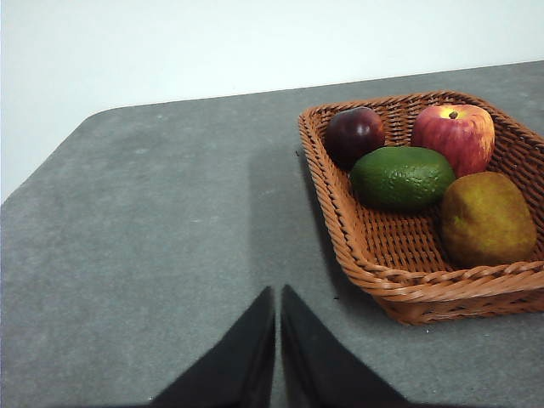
What distance separates the dark red fruit at pixel <355, 133> from the camera in metres? Answer in a sentence.

Relative to the camera, the dark red fruit at pixel <355, 133> sits at a depth of 0.376 m.

distance camera the red-and-yellow apple at pixel <454, 135>
Measure in metres. Answer in a sentence.

Seen from the camera, the red-and-yellow apple at pixel <454, 135> lies at a depth of 0.329 m.

closest to cam between the green fruit at pixel <402, 177> and the golden oval fruit at pixel <487, 218>? Answer in a sentence.

Checking the green fruit at pixel <402, 177> against the golden oval fruit at pixel <487, 218>, the one with less depth is the golden oval fruit.

How far away from the viewer does the woven basket at pixel <400, 292> sit in metres? Answer in a sentence.

The woven basket at pixel <400, 292> has a depth from the camera of 0.199 m.

Range to the spot at <362, 294> in metres? Answer in a sentence.

The estimated depth of the spot at <362, 294> from the camera is 0.277 m.

Now find how far the woven basket at pixel <400, 292> is from the dark red fruit at pixel <355, 133>. Measure in metres. Answer in a sentence.

The segment joining the dark red fruit at pixel <355, 133> and the woven basket at pixel <400, 292> has a length of 0.211 m.

